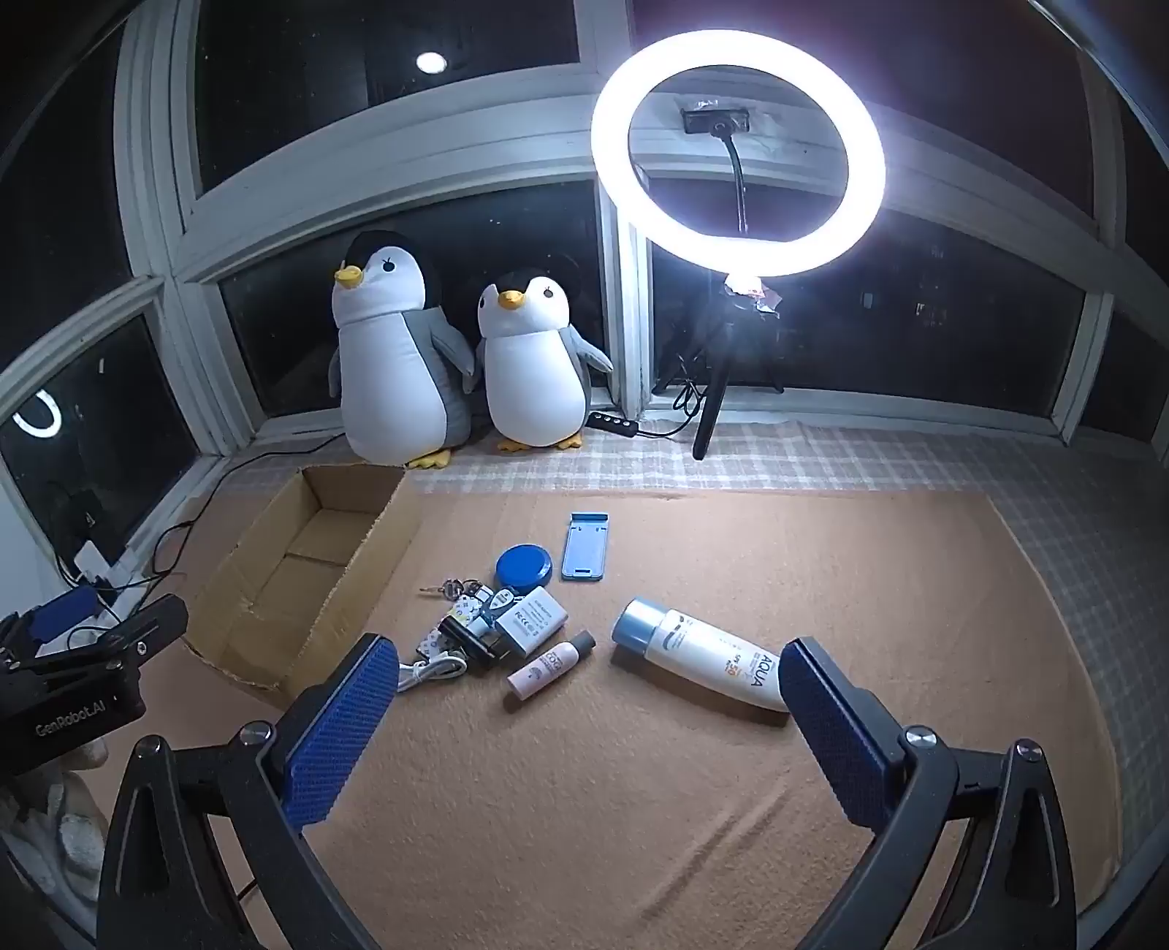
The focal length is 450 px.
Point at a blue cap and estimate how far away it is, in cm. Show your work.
Location: (635, 628)
Endpoints: (625, 647), (650, 603)
Span in the image = sqrt((650 - 625)**2 + (647 - 603)**2) = 51 px
True span ~ 3.8 cm
Distance from the camera = focal length * true span / span in the image = 450 * 3.8 / 51 = 33.5 cm
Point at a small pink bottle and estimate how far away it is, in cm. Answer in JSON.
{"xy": [566, 655], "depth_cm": 31.4}
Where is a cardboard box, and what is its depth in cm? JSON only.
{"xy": [278, 614], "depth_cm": 36.4}
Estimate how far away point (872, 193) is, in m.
0.26
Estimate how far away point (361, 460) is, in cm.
57.3
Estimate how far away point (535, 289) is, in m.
0.44
